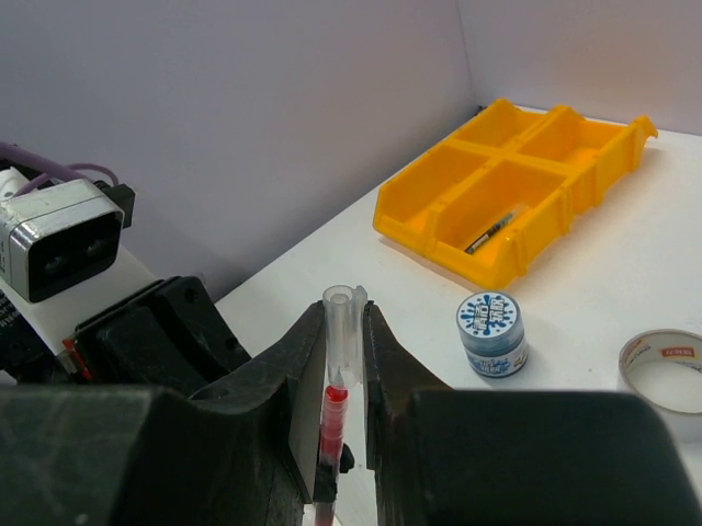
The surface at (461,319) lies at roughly 44.1 cm from the camera.
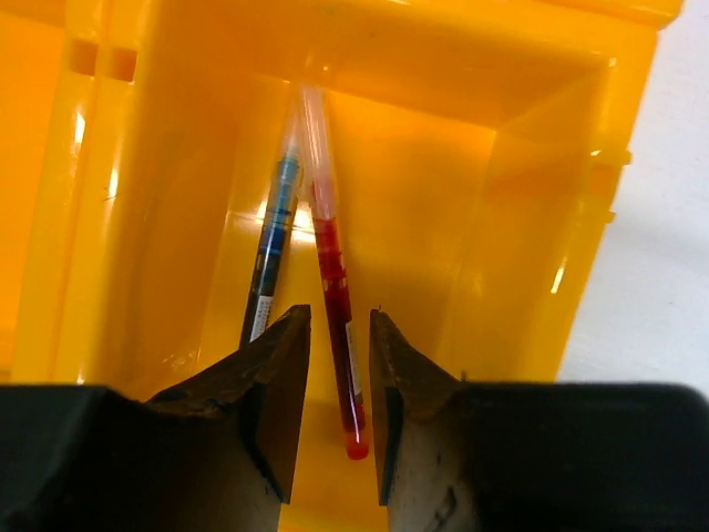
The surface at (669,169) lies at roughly 17.6 cm from the camera.
